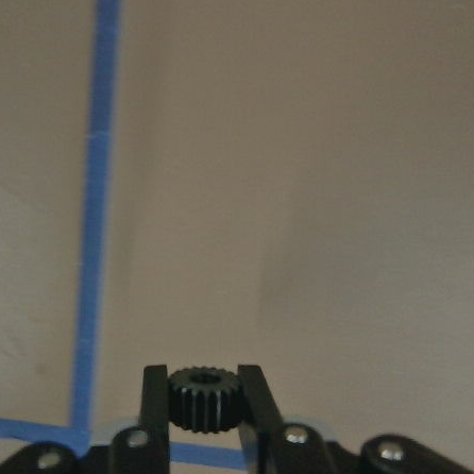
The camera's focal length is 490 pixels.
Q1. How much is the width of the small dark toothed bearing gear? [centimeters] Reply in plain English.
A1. 2.0 cm or so.

